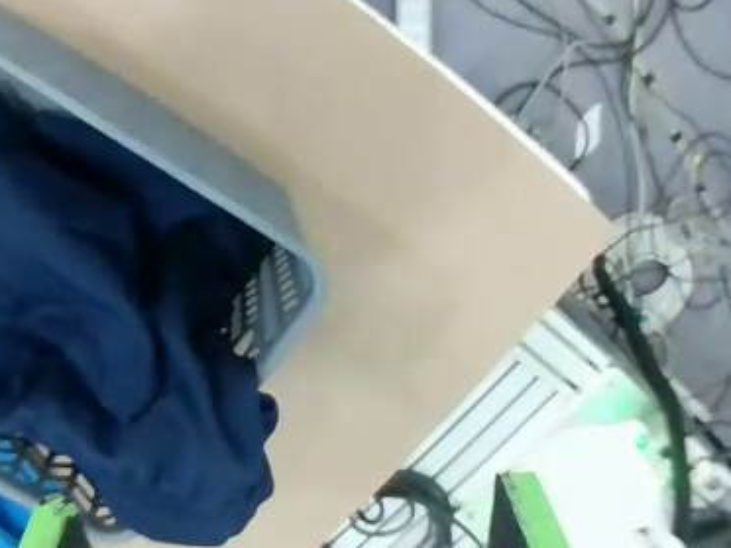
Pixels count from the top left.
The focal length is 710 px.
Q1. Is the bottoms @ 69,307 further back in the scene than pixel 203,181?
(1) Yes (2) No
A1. (1)

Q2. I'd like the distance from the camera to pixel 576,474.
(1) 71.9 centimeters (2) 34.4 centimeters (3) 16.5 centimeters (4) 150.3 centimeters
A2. (1)

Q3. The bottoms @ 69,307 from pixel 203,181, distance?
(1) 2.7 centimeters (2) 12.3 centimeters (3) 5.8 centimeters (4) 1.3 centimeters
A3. (2)

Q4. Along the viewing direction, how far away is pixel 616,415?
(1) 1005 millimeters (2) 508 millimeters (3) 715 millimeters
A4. (3)

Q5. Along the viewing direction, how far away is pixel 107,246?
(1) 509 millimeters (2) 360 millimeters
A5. (2)

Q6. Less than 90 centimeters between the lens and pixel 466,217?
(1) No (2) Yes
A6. (2)

